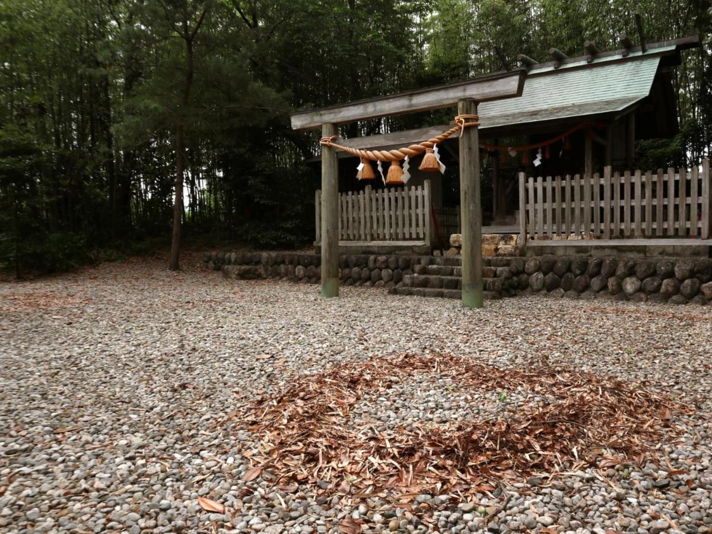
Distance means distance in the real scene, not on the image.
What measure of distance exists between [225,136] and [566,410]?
10137 mm

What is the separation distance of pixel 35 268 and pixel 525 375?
9837 mm

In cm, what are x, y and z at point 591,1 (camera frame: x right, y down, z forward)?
(658, -742, 1298)

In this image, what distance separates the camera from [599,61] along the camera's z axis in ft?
33.9

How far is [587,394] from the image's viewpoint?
8.82 ft

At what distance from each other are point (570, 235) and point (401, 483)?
5852mm

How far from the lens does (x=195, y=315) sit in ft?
17.7

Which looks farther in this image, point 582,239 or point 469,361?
point 582,239

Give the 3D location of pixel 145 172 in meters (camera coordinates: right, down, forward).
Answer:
(-5.76, -2.57, 12.71)

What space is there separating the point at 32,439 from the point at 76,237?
9.25 metres

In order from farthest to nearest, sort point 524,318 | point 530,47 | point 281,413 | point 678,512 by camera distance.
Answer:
point 530,47
point 524,318
point 281,413
point 678,512

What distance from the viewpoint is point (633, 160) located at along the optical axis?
9.54m

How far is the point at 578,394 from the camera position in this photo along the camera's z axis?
8.82ft

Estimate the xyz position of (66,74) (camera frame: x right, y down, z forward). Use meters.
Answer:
(-6.73, -4.47, 10.78)

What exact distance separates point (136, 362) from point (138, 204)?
10.9 meters

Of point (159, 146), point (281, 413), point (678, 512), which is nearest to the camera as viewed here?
point (678, 512)

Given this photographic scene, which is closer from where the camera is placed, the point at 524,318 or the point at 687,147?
the point at 524,318

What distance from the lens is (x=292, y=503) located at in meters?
1.80

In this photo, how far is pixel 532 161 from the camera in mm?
10492

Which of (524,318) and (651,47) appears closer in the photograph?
(524,318)

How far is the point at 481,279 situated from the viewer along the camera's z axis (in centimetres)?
561

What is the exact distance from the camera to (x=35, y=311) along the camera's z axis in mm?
5605

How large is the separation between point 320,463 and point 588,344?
2767 millimetres
